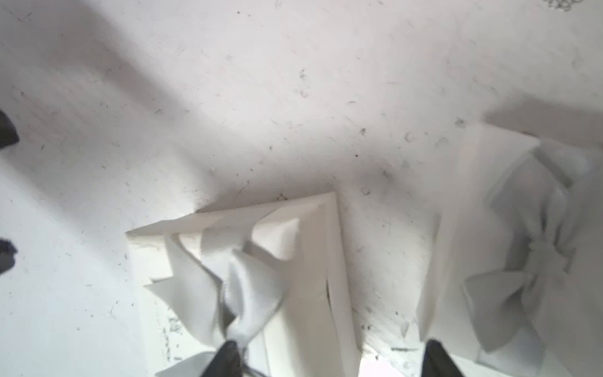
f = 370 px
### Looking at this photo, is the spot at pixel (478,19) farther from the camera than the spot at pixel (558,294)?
yep

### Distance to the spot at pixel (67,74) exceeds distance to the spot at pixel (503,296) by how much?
3.1in

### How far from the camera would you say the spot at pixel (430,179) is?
6.2in

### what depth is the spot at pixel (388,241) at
6.6in

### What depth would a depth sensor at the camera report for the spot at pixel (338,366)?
5.6in

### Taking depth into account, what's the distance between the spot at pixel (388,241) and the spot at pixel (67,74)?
7.0in

